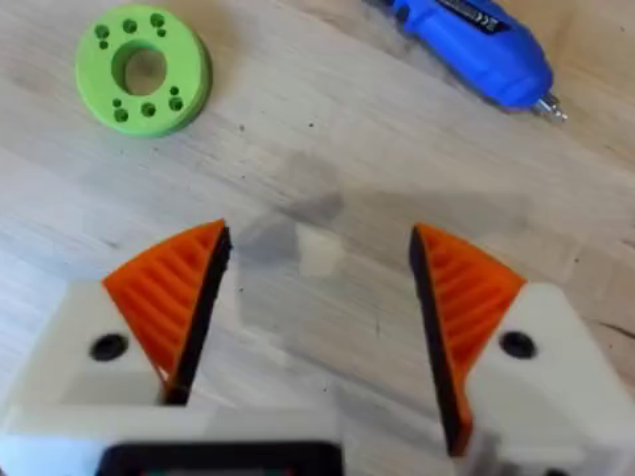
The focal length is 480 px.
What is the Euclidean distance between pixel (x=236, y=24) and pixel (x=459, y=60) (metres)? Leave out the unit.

0.158

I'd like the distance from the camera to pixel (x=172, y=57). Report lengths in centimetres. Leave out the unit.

32.4

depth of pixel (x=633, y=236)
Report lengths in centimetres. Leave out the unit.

35.9

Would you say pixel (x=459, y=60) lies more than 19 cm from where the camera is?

Yep

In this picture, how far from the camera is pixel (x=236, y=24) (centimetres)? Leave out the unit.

34.3

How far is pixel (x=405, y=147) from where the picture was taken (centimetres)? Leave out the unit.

35.1

